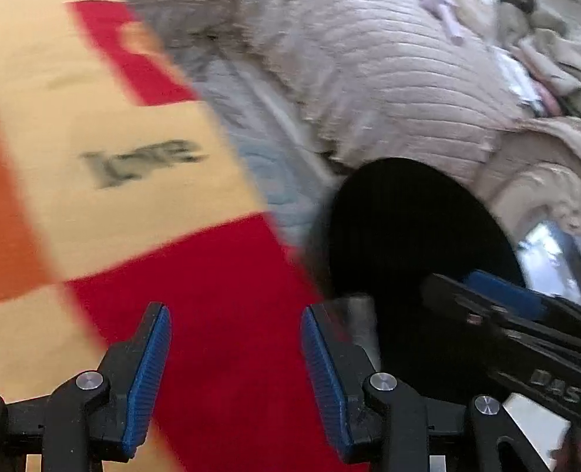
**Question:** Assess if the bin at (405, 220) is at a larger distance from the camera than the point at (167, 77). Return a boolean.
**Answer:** true

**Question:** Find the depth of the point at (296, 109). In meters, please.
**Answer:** 0.957 meters

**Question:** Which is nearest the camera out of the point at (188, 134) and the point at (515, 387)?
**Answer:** the point at (515, 387)

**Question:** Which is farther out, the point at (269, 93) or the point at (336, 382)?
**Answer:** the point at (269, 93)

